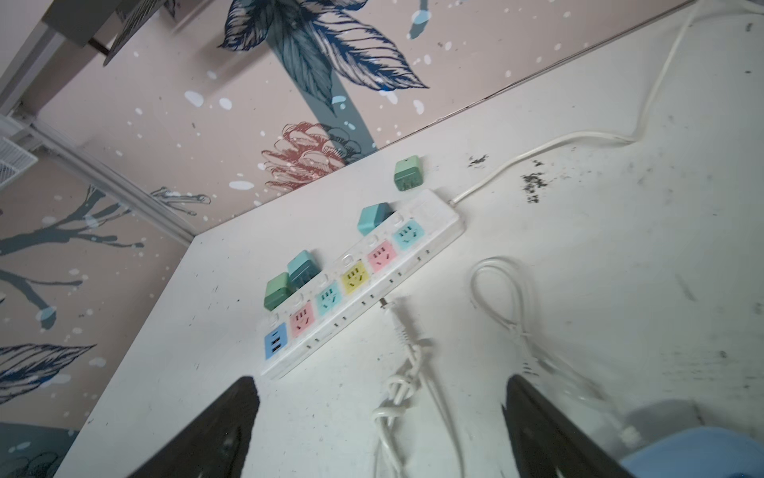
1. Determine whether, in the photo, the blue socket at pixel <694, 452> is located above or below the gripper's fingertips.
below
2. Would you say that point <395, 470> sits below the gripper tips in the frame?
yes
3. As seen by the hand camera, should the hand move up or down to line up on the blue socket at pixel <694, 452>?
down
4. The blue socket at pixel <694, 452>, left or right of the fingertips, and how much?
right by 17.0 cm
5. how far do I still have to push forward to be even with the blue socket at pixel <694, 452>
around 1.6 cm
